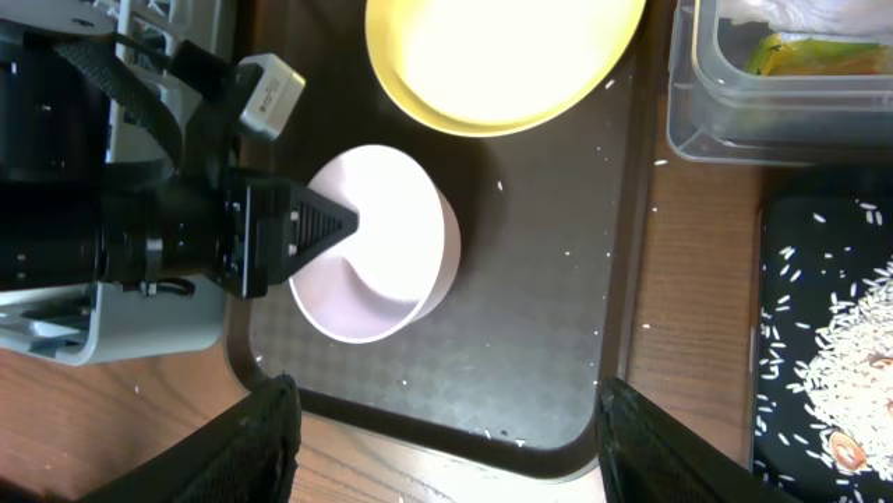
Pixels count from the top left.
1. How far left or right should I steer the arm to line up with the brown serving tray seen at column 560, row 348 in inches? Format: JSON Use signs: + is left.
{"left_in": -2.9}
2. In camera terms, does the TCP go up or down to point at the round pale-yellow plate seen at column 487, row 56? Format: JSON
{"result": "up"}
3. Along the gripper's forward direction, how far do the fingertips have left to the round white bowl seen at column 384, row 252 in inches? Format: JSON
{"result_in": 8.9}
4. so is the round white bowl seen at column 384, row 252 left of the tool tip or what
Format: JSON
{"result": true}
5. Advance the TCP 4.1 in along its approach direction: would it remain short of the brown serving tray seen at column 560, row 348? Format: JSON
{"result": true}
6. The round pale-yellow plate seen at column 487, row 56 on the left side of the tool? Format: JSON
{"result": false}
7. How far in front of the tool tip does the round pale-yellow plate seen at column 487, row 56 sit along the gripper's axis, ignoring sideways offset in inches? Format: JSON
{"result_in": 10.3}
